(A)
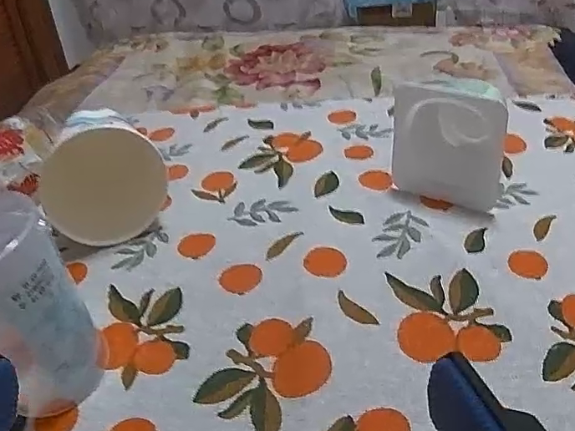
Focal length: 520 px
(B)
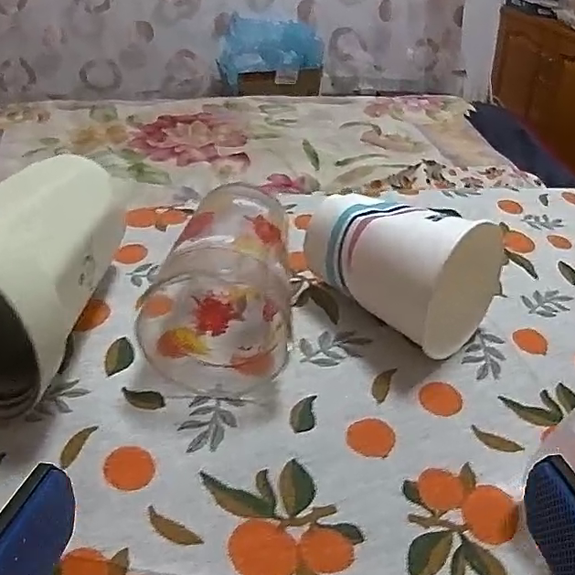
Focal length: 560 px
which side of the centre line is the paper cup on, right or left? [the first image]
left
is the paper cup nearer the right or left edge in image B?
right
